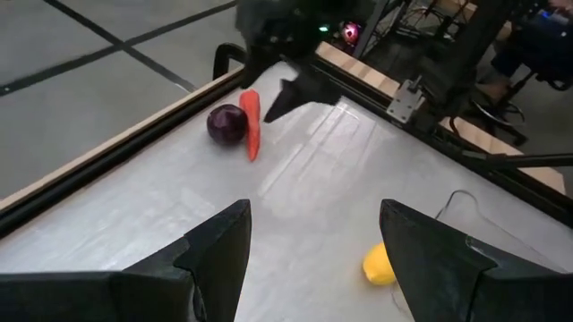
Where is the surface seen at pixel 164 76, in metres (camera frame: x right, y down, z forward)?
(-0.801, -0.562, 1.847)

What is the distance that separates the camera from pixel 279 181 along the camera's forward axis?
1.555 ft

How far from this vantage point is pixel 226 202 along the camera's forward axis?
426 mm

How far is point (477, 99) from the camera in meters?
2.486

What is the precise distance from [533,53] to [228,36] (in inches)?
86.24

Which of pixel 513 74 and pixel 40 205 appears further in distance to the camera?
pixel 513 74

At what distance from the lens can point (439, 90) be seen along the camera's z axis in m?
0.563

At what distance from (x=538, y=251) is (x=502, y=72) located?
2.403 meters

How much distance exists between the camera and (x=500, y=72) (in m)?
2.368

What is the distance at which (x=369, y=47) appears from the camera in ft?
7.134

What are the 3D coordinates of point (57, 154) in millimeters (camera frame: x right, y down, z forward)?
(-1073, -46, 1328)

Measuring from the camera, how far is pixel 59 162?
130.5cm

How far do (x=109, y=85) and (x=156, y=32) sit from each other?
692mm

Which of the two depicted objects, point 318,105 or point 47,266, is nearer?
point 47,266

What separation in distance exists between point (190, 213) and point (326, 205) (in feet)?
0.682

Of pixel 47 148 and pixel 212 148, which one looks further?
pixel 47 148

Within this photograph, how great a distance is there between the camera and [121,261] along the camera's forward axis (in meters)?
0.341

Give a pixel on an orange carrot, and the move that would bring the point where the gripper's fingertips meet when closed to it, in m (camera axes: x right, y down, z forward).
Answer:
(252, 123), offset (-0.075, -0.089, 0.396)
